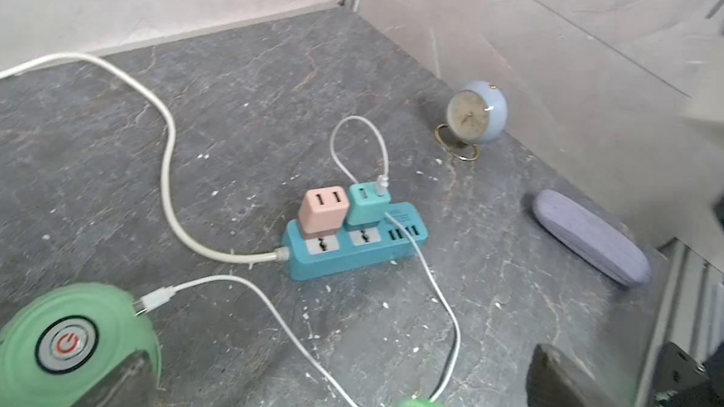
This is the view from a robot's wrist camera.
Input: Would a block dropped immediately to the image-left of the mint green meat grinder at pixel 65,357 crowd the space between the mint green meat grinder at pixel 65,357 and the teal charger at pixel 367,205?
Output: no
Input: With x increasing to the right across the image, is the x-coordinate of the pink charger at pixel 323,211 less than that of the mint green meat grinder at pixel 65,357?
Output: no
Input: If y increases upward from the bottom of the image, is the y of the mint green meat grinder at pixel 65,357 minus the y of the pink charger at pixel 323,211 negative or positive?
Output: negative
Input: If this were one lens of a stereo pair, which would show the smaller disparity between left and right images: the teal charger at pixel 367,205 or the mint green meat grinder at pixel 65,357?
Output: the teal charger
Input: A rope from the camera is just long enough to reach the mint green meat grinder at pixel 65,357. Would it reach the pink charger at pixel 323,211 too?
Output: no
